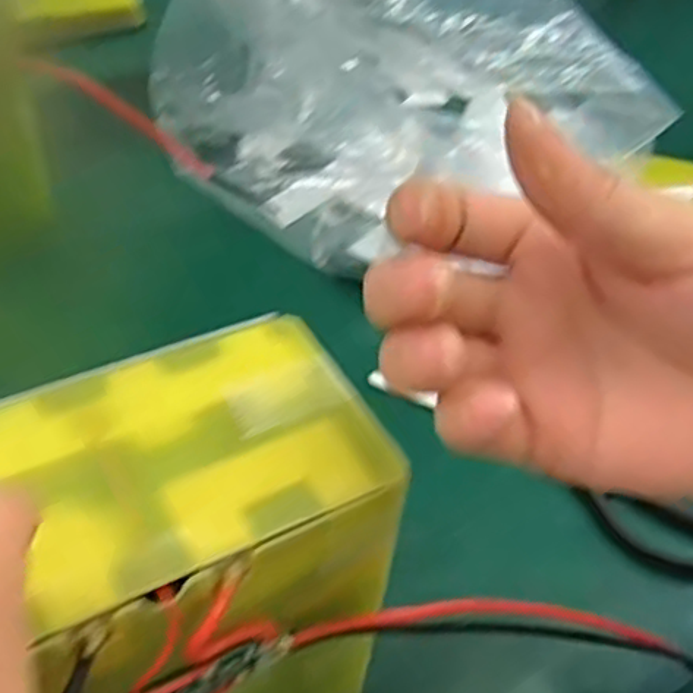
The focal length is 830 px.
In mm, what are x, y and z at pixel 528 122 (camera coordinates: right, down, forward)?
(38, -47, 171)

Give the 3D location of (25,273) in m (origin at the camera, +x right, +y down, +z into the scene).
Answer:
(-0.185, -0.042, 0.475)

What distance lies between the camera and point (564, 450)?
19.8 cm

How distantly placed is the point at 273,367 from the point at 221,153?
0.363 metres

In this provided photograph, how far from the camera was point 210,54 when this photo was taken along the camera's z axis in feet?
1.745

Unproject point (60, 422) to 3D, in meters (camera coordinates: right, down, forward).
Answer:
(-0.076, 0.020, 0.221)

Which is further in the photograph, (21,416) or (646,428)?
(21,416)

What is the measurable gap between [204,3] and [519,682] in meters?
0.424

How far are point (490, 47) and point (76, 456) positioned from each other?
43.6 cm

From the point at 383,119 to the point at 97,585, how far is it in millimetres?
412

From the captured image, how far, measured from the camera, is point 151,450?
8.54 inches

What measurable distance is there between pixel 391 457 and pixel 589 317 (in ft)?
0.208

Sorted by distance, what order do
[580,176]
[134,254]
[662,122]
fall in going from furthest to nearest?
[662,122]
[134,254]
[580,176]

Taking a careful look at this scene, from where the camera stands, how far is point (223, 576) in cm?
20.2

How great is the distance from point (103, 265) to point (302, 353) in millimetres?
286

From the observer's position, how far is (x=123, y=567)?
192 mm

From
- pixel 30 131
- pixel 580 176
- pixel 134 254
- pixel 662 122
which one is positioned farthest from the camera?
pixel 662 122

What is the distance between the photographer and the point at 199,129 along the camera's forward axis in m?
0.563

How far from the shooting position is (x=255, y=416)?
0.743ft

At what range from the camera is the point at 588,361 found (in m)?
0.203

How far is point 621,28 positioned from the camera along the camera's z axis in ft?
3.192

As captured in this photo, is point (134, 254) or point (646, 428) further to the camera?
point (134, 254)
